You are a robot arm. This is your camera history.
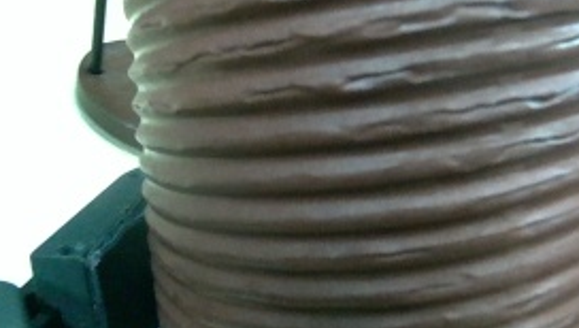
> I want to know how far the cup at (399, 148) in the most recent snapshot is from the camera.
4.6 centimetres
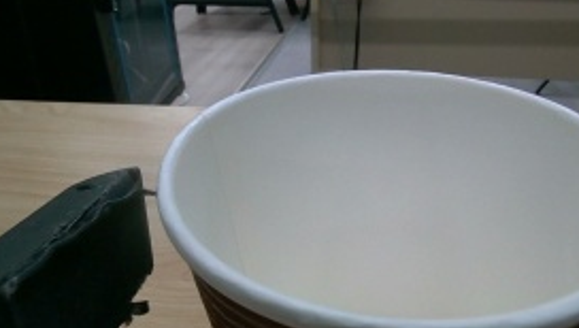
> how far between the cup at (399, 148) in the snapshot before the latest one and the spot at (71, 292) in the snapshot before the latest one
5.0 centimetres
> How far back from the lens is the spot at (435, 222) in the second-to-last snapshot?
4.7 centimetres
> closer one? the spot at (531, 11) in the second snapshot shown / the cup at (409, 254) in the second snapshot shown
The cup at (409, 254) in the second snapshot shown
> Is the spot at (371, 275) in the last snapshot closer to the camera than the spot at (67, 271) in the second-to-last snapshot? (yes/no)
No
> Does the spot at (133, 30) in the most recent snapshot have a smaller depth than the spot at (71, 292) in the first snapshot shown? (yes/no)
No
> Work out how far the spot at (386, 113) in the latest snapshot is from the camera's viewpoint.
10.6 centimetres
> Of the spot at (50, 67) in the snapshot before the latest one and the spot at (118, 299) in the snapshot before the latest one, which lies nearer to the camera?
The spot at (118, 299) in the snapshot before the latest one
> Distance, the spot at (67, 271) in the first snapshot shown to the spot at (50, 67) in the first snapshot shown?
22.6 centimetres
